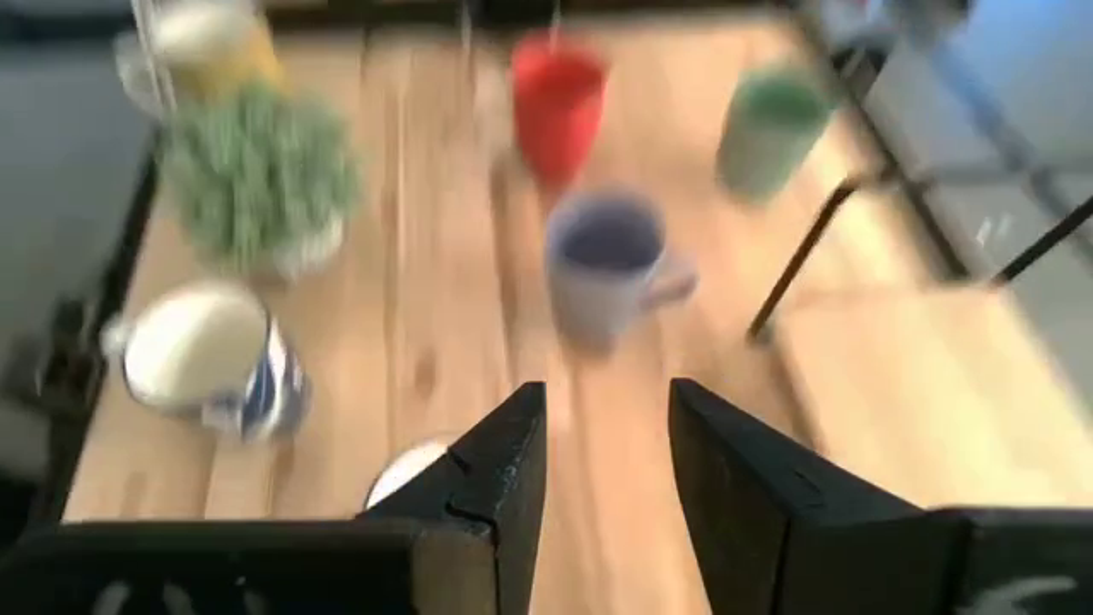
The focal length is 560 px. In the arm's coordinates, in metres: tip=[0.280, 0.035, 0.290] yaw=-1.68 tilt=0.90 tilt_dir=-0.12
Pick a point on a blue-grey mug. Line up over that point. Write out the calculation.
Blue-grey mug: pixel (207, 357)
Spot straight below the gripper: (567, 570)
Offset right in the picture ≈ -0.234 m
Offset up in the picture ≈ 0.114 m
Picture right, in the arm's axes = (cos(yaw), sin(yaw)) = (cos(-1.68), sin(-1.68)) = (-0.109, -0.994)
Picture up, in the arm's axes = (-sin(yaw), cos(yaw)) = (0.994, -0.109)
Move = offset right × picture right + offset up × picture up = -0.234 × (-0.109, -0.994) + 0.114 × (0.994, -0.109) = (0.139, 0.220) m
Goal = tip + move = (0.280, 0.035) + (0.139, 0.220) = (0.419, 0.255) m
Length of the move = √(0.139² + 0.220²) = 0.260 m
Lined up before the move (within 0.02 m)? 0.260 ≥ 0.02, so no
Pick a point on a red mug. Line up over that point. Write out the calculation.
Red mug: pixel (559, 76)
Spot straight below the gripper: (567, 570)
Offset right in the picture ≈ -0.006 m
Offset up in the picture ≈ 0.393 m
Picture right, in the arm's axes = (cos(yaw), sin(yaw)) = (cos(-1.68), sin(-1.68)) = (-0.109, -0.994)
Picture up, in the arm's axes = (-sin(yaw), cos(yaw)) = (0.994, -0.109)
Move = offset right × picture right + offset up × picture up = -0.006 × (-0.109, -0.994) + 0.393 × (0.994, -0.109) = (0.391, -0.037) m
Goal = tip + move = (0.280, 0.035) + (0.391, -0.037) = (0.671, -0.002) m
Length of the move = √(0.391² + (-0.037)²) = 0.393 m
Lined up before the move (within 0.02 m)? 0.393 ≥ 0.02, so no
